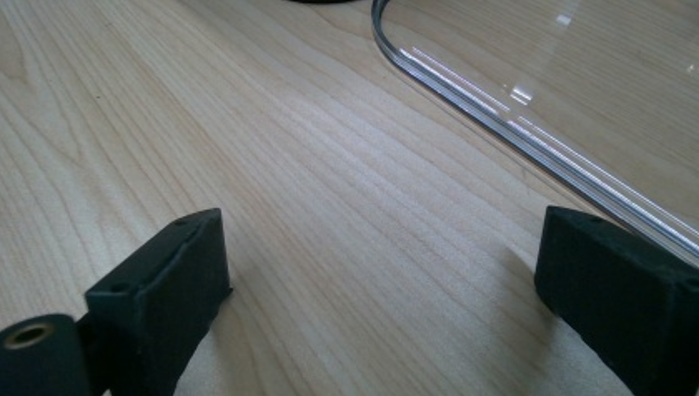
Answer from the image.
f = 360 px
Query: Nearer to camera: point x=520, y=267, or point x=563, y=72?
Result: Going with point x=520, y=267.
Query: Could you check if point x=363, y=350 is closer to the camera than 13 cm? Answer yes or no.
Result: Yes.
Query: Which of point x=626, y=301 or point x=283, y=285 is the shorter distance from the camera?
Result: Pretty sure it's point x=626, y=301.
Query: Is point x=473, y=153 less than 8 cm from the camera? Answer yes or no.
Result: No.
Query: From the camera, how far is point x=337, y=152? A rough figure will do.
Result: Maybe 12 cm.
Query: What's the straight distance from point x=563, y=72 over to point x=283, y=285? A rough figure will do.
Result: It's about 13 cm.
